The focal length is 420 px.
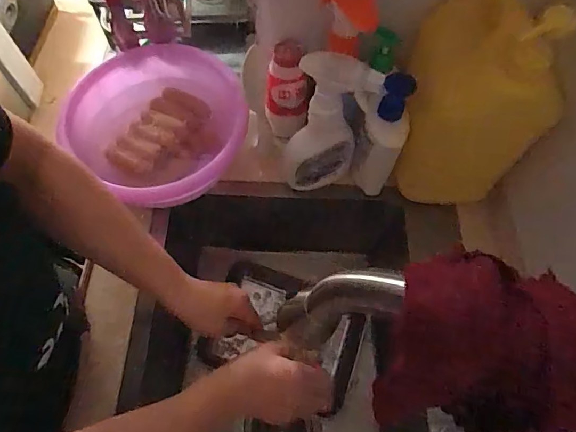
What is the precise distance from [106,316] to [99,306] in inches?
0.67

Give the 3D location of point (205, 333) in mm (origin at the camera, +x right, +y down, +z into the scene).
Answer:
(-97, 137, 497)

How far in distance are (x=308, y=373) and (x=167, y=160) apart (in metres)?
0.354

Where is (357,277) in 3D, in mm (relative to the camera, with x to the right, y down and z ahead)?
(40, 35, 254)

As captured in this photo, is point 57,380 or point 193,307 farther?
point 193,307

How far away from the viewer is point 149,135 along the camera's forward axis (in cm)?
62.8

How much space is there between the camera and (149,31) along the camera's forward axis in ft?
2.046

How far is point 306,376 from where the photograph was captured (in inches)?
18.40

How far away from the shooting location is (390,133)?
20.71 inches

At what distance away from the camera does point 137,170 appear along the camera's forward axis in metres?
0.603

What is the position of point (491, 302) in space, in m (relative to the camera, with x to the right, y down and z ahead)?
(0.092, 0.039, 0.206)

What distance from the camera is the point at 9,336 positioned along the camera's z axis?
1.261 ft

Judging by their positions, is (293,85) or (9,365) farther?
(293,85)

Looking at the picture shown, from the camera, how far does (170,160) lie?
0.619 meters

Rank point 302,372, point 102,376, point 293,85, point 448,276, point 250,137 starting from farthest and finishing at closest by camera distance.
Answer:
point 250,137, point 293,85, point 102,376, point 302,372, point 448,276

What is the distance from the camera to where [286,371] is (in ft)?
1.526

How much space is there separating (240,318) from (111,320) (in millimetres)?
199

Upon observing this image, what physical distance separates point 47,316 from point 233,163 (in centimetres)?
35.9

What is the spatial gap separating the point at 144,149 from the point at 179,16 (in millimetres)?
209

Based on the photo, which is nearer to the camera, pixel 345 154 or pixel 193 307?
pixel 193 307

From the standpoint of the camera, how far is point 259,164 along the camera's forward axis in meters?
0.676

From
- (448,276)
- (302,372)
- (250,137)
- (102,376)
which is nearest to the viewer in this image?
(448,276)

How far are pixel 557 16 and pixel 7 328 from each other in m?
0.559
